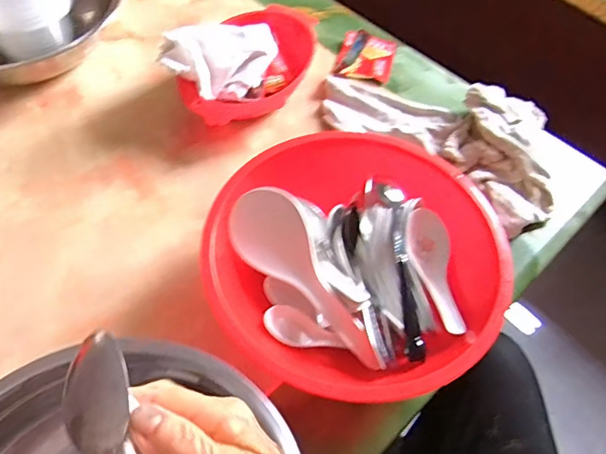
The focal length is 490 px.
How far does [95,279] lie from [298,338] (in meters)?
0.21

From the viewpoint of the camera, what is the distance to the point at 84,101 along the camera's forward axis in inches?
23.43

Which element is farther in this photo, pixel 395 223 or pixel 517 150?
pixel 517 150

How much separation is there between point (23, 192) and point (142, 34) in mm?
284

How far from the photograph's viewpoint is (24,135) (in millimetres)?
564

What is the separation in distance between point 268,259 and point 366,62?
13.79 inches

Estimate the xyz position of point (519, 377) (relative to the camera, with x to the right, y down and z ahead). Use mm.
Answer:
(215, 149, 490)

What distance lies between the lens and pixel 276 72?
605mm

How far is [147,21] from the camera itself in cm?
68.8

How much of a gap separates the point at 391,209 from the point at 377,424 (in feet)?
0.61

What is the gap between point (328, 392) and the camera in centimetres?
34.6

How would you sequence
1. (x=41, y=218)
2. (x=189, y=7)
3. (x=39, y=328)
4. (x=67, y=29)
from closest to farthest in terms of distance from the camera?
(x=39, y=328) < (x=41, y=218) < (x=67, y=29) < (x=189, y=7)

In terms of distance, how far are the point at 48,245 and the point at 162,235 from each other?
111mm

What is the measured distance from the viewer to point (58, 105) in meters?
0.59

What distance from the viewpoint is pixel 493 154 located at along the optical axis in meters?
0.53

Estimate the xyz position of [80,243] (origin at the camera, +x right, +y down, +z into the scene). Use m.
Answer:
(-0.221, 0.017, 0.492)

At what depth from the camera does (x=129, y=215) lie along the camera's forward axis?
511 millimetres

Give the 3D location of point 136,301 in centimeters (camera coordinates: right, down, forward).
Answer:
(-15.6, 7.0, 46.4)

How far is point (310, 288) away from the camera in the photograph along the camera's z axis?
41.4 centimetres

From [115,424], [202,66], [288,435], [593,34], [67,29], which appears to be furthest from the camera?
[593,34]

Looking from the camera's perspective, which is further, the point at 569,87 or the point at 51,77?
the point at 569,87

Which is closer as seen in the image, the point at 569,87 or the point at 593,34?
the point at 593,34

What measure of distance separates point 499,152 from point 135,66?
461 millimetres
